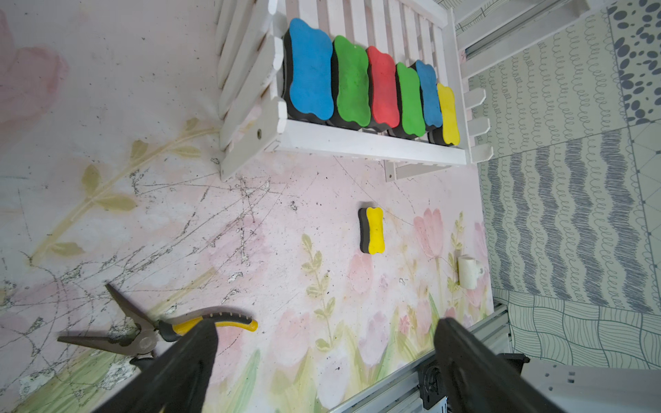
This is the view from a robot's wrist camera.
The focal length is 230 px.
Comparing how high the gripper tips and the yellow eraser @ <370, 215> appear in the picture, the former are lower.
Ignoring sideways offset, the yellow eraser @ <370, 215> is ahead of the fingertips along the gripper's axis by 26.3 cm.
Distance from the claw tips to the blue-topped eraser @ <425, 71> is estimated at 28.0 cm.
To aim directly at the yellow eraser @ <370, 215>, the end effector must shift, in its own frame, down.
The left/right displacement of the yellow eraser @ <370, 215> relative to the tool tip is 7.2 cm to the right.
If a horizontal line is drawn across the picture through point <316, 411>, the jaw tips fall above it.
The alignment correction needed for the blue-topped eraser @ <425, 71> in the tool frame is 11.4 cm to the right and 9.3 cm up.
